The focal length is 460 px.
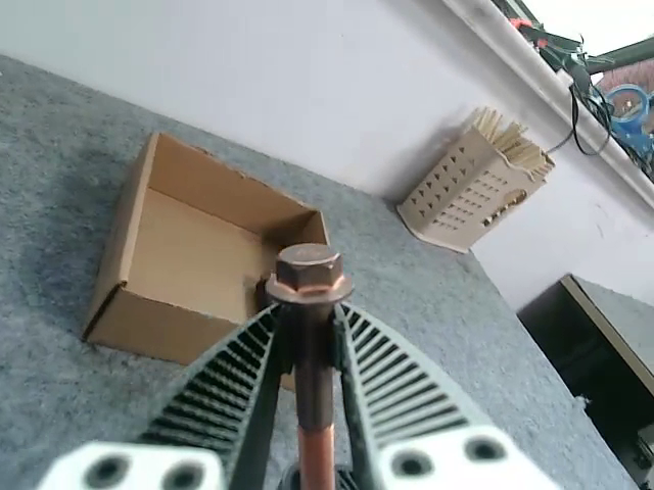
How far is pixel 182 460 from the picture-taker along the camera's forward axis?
0.240 ft

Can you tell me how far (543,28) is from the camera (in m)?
0.594

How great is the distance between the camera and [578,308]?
116.9 cm

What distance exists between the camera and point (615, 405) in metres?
1.119

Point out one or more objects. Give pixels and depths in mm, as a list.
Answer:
- copper bolt (310, 281): 113 mm

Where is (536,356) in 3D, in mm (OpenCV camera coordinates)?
(284, 153, 629)

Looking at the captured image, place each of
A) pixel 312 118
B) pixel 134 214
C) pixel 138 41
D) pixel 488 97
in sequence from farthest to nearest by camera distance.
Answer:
1. pixel 488 97
2. pixel 312 118
3. pixel 138 41
4. pixel 134 214

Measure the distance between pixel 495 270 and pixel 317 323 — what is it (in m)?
0.929

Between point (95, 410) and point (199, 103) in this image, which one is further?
point (199, 103)

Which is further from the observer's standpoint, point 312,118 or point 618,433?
point 618,433

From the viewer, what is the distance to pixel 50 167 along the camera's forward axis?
31.6cm

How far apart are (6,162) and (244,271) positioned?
0.564 ft

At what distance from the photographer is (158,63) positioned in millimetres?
415

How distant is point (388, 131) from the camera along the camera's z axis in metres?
0.574

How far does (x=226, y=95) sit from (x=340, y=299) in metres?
0.397

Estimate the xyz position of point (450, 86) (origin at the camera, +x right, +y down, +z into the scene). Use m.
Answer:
(0.147, -0.190, 0.555)

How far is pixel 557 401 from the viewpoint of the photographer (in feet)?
1.868

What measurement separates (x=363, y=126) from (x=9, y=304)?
0.416m
